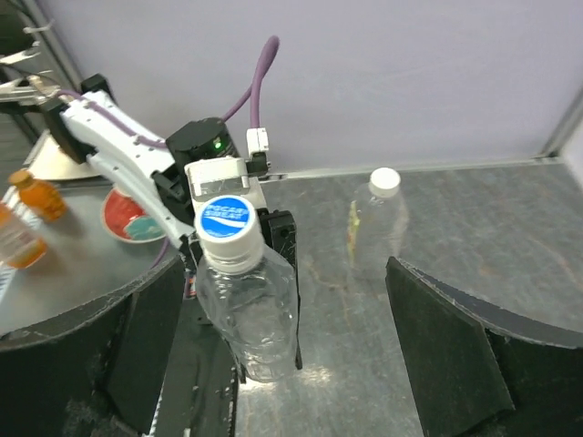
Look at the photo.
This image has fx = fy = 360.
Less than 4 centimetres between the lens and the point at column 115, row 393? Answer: no
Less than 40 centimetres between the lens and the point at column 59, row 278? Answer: no
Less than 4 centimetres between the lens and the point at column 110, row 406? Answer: no
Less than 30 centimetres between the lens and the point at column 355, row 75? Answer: no
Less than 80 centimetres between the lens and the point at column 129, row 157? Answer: yes
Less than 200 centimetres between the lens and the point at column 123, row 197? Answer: yes
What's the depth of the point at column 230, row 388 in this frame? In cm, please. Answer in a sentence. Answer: It's about 55.5 centimetres away.
